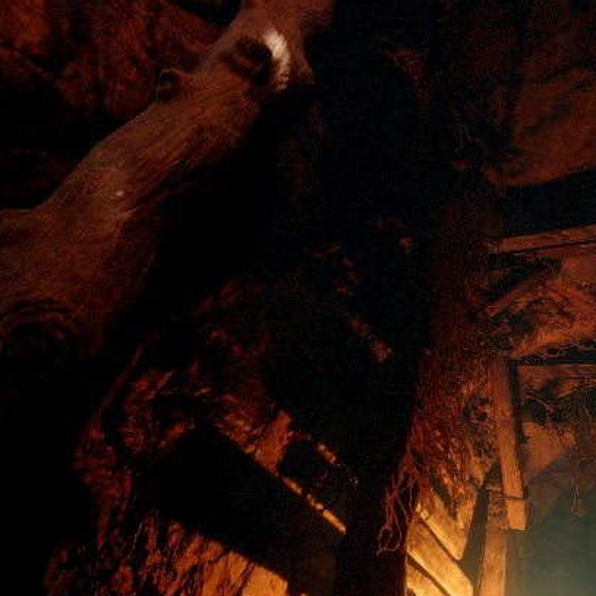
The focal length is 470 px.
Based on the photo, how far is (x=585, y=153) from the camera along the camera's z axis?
3.35 metres

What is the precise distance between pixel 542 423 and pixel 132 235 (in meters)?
4.89

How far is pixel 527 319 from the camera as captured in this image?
4328 mm

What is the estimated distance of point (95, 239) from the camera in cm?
122

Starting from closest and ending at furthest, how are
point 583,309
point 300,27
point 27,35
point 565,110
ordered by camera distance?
1. point 27,35
2. point 300,27
3. point 565,110
4. point 583,309

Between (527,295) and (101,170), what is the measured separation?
3985mm

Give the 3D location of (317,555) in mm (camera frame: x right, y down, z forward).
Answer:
(132, 1725, 3074)

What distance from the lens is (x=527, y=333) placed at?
172 inches

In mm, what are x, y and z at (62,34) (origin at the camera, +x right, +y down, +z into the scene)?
(-773, -866, 1621)

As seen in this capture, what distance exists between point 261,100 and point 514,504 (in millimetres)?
4434

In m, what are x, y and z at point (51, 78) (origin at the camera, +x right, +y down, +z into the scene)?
(-0.78, -0.69, 1.56)

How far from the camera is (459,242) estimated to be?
3161 millimetres

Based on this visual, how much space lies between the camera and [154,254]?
138 centimetres

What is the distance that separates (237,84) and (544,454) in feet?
19.6

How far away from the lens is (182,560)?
2104 millimetres

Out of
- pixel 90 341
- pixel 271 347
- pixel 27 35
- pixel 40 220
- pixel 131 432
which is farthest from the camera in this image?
pixel 271 347

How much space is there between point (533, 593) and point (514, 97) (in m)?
9.03

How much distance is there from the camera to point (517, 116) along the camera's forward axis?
10.8 ft

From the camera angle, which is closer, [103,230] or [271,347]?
[103,230]

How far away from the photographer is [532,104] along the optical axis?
319 cm

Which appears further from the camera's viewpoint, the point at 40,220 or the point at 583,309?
the point at 583,309

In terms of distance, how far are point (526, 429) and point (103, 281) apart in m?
4.93

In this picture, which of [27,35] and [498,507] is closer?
[27,35]
